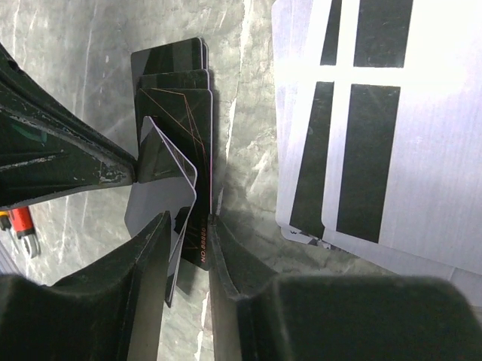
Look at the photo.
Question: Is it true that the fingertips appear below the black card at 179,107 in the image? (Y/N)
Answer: Y.

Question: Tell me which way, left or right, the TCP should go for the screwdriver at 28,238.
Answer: Left.

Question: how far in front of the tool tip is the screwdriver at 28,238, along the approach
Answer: 10.4 cm.

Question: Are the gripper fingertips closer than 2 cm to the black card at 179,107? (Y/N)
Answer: N.

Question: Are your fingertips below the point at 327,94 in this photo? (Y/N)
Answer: Y.

